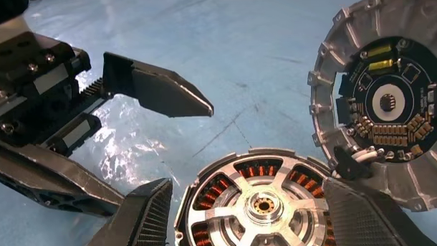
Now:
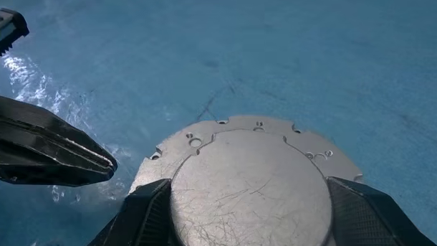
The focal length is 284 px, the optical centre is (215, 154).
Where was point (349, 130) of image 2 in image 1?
hidden
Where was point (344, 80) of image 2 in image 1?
hidden
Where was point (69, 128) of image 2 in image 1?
moved
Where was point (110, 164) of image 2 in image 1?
moved
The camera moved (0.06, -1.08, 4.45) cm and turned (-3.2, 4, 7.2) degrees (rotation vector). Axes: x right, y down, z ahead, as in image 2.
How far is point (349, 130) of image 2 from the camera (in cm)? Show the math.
Same point in image 1: hidden, so can't triangulate
Depth by eye ≈ 17.4 cm
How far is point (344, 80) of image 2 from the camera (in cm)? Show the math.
Same point in image 1: hidden, so can't triangulate
Depth by eye ≈ 20.6 cm
